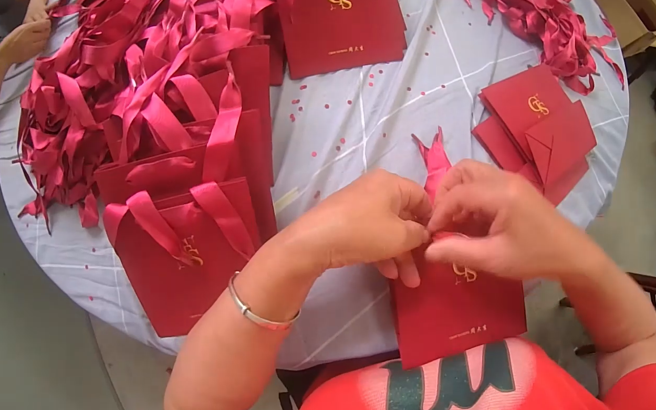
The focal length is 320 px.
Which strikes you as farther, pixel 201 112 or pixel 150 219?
pixel 201 112

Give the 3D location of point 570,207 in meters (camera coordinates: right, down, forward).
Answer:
(0.305, 0.002, 0.327)

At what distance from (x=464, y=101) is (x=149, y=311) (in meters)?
0.41

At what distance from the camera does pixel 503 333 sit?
0.27 meters

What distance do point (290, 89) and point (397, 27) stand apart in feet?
0.52

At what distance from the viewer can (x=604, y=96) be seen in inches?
14.64

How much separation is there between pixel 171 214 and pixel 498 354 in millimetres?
300

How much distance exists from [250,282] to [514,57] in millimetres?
448

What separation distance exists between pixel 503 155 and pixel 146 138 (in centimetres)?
36.5

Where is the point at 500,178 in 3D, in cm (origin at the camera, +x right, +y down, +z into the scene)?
(12.5, -2.0, 21.3)

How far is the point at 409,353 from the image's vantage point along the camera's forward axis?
0.881ft

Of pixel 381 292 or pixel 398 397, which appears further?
pixel 381 292

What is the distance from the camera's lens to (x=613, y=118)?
364 millimetres

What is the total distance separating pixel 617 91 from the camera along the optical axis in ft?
1.25

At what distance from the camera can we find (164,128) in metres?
0.23

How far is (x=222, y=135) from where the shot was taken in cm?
23.5

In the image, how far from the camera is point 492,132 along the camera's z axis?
33.5cm

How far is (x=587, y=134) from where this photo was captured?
0.33 metres

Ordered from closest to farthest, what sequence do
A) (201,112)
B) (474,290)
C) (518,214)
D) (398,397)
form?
(518,214) < (398,397) < (201,112) < (474,290)

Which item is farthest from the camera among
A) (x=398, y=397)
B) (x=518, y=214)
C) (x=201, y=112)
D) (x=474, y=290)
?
(x=474, y=290)

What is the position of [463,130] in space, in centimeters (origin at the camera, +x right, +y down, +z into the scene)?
(15.2, -8.6, 33.9)

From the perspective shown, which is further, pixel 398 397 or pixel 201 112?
pixel 201 112

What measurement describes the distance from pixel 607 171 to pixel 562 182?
0.12m
